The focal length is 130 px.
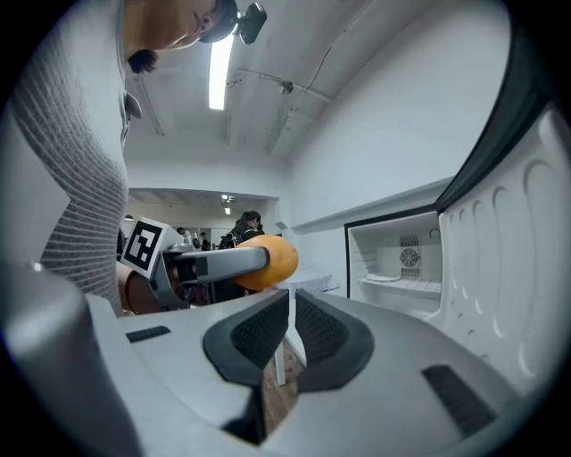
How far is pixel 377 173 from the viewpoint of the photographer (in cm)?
105.3

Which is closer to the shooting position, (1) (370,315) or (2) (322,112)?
(1) (370,315)

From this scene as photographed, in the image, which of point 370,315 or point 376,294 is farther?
point 376,294

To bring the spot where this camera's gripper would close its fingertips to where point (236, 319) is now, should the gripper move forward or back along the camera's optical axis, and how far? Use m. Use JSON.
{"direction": "back", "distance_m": 0.046}

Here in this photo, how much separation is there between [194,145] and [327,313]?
3447 mm

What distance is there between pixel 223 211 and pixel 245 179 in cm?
317.9

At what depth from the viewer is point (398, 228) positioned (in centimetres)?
54.1

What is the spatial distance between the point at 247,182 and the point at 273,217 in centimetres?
111.4

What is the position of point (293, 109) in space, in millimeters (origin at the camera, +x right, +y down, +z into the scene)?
(84, -1760, 1691)

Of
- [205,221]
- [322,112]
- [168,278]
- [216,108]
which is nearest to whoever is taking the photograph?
[168,278]

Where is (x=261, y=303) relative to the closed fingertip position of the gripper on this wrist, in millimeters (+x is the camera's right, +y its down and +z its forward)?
(-10, -1, -26)

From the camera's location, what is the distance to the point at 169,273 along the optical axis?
0.109 meters

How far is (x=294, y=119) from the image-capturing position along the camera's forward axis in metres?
1.992

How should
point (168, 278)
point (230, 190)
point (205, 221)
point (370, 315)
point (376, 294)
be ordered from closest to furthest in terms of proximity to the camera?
point (370, 315) < point (168, 278) < point (376, 294) < point (230, 190) < point (205, 221)

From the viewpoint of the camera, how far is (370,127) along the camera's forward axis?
1047 mm

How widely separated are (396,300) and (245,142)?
3.521m

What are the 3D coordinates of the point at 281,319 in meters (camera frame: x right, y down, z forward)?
(-0.005, 0.075, 0.094)

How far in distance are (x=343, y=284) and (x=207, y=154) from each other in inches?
131.41

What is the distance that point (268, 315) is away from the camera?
0.260ft

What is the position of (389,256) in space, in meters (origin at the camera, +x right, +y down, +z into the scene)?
(0.503, 0.158, 0.574)

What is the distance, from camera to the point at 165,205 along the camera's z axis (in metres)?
4.289

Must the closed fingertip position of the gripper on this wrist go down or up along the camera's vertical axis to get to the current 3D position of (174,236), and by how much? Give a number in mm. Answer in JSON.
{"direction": "up", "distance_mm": 38}

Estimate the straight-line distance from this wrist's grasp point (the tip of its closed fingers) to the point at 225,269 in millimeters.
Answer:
59

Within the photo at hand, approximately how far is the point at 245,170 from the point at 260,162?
1.338ft

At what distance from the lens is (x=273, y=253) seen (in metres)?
0.147

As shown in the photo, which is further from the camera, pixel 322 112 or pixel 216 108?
pixel 322 112

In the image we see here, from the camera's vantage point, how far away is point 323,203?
6.027 ft
